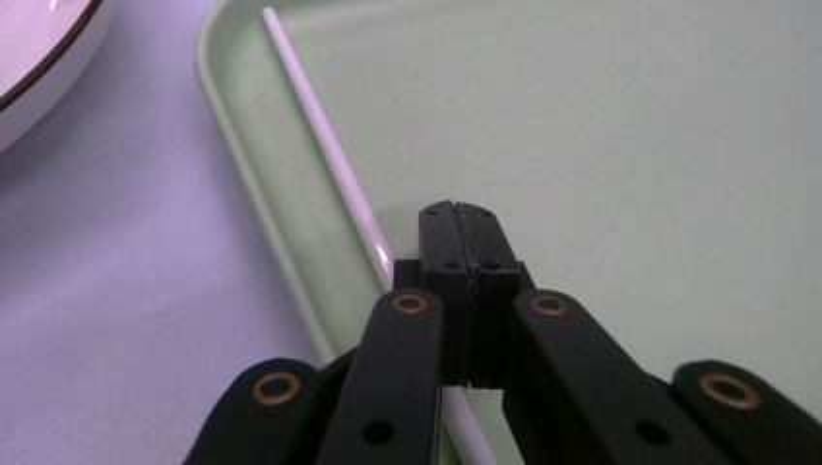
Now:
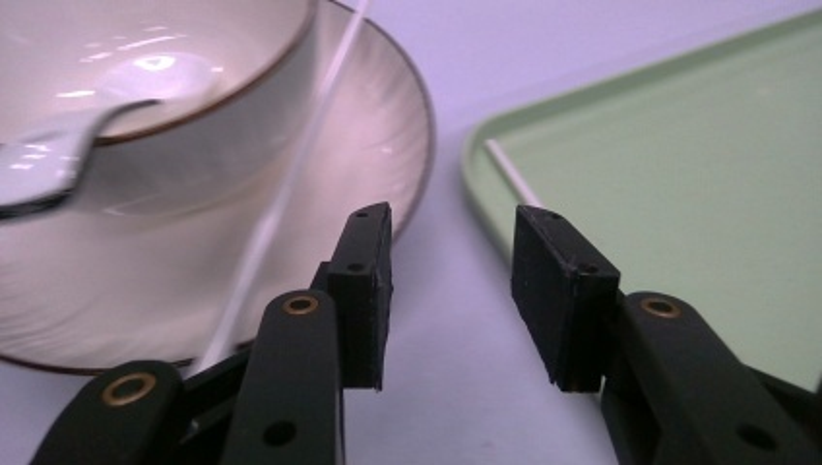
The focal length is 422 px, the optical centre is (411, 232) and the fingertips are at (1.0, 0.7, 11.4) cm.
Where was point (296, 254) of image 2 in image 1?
out of view
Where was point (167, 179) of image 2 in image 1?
out of view
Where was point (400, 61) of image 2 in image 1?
out of view
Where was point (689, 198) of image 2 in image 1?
[542, 116]
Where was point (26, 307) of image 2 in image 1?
out of view
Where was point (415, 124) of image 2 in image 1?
out of view
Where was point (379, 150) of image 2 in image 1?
[48, 6]
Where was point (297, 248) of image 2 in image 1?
out of view
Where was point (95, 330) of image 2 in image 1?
out of view
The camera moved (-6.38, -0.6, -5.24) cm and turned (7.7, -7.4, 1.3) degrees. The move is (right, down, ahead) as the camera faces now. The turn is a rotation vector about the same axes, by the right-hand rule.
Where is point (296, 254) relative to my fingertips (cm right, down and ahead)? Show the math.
Same point in image 1: out of view, so can't triangulate
Estimated depth ~ 16.0 cm
Right of the camera = (x - centre x) * depth / focal length = (296 - 411) * 16.0 / 422 = -4.4 cm
Down from the camera = (y - centre y) * depth / focal length = (254 - 232) * 16.0 / 422 = 0.8 cm
Offset = (right, down, depth) - fingertips = (-4.4, 0.8, 16.0) - (1.0, 0.7, 11.4) = (-5.4, 0.1, 4.6) cm
Between the fingers? no
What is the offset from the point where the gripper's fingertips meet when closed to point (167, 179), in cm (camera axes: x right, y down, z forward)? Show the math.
Same point in image 1: out of view, so can't triangulate
Estimated depth ~ 11.9 cm
Right of the camera = (x - centre x) * depth / focal length = (167 - 411) * 11.9 / 422 = -6.9 cm
Down from the camera = (y - centre y) * depth / focal length = (179 - 232) * 11.9 / 422 = -1.5 cm
Offset = (right, down, depth) - fingertips = (-6.9, -1.5, 11.9) - (1.0, 0.7, 11.4) = (-7.9, -2.2, 0.5) cm
Between the fingers? no
